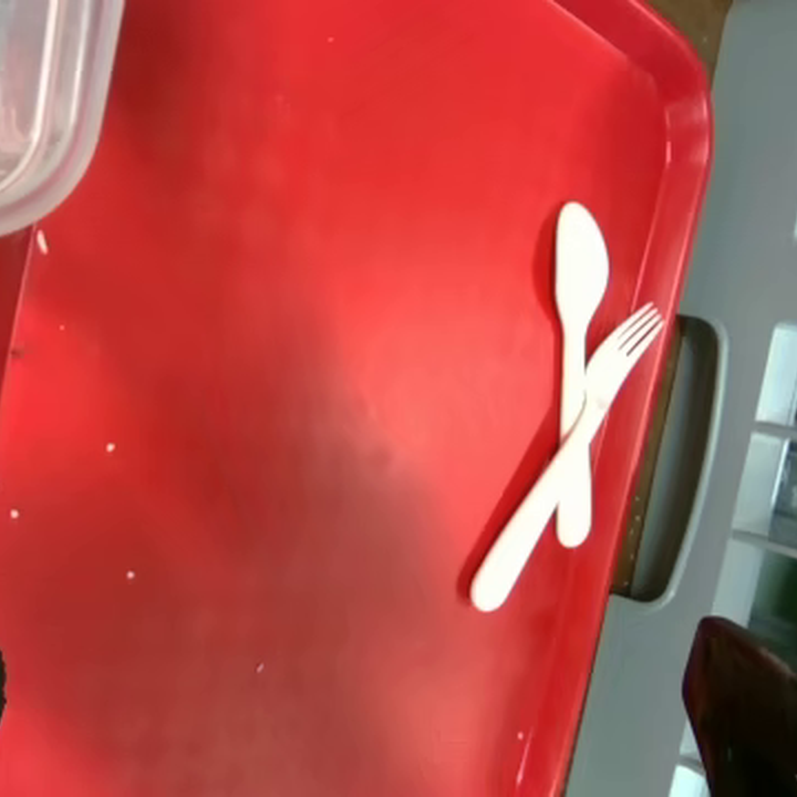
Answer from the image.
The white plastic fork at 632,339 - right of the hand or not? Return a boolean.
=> True
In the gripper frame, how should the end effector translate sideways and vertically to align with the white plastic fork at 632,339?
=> Move the gripper 13.4 cm right and 4.9 cm down.
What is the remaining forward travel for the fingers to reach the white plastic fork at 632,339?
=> It's 24.2 cm.
